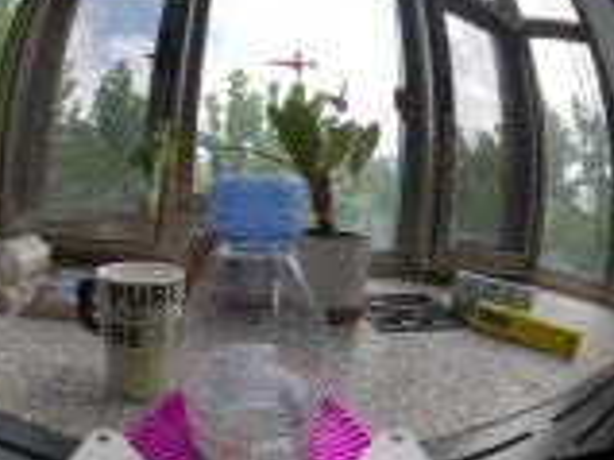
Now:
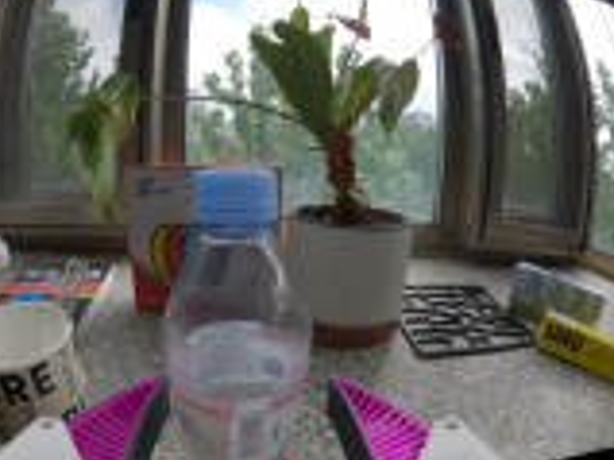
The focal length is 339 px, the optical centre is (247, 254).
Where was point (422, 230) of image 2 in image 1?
[381, 255]
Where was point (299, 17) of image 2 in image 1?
[298, 90]
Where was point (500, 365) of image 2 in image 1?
[441, 336]
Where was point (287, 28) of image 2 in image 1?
[295, 106]
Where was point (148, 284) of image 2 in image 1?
hidden
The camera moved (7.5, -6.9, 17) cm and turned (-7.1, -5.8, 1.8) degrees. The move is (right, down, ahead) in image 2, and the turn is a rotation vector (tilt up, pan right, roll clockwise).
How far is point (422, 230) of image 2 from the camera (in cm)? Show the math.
In image 1: (381, 255)
Lens distortion: too large to triangulate
Depth ≈ 75.6 cm
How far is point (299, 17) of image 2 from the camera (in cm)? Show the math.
In image 1: (298, 90)
Lens distortion: too large to triangulate
Depth ≈ 38.4 cm
